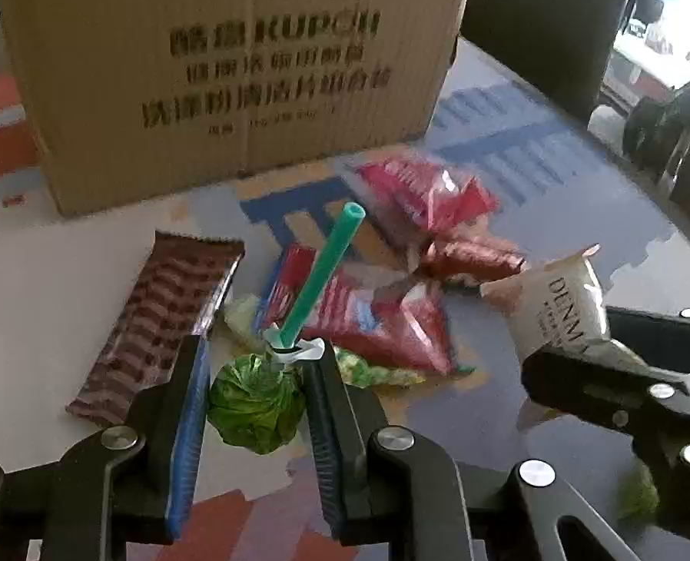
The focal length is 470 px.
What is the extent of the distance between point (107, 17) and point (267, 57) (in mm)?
76

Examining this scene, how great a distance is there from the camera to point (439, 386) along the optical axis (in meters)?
0.194

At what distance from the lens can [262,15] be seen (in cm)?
17.6

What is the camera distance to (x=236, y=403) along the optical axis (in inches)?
4.40

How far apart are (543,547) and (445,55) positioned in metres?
0.253

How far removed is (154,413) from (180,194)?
6.83 inches

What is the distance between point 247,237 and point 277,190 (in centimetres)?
3.7

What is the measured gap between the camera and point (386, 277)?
0.207 metres

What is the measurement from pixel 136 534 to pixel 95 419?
105mm

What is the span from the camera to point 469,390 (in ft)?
0.636

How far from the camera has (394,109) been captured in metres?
0.263

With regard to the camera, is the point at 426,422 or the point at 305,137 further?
the point at 305,137

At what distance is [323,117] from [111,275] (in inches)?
5.35

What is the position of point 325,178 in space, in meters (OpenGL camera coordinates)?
(-0.010, 0.057, -0.261)

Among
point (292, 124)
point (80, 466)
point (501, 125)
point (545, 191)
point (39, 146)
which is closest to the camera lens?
point (80, 466)

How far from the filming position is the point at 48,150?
174mm

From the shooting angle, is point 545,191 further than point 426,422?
Yes

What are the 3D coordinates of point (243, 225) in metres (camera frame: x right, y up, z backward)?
(-0.050, 0.027, -0.230)

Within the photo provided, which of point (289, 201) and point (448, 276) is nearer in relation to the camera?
point (448, 276)

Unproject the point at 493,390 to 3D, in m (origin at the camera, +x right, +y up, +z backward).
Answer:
(0.066, -0.048, -0.196)

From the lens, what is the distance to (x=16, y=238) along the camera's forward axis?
0.199 meters

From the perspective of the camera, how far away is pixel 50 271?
0.631ft

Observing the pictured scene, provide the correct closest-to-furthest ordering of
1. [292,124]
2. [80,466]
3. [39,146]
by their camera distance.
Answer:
[80,466] < [39,146] < [292,124]
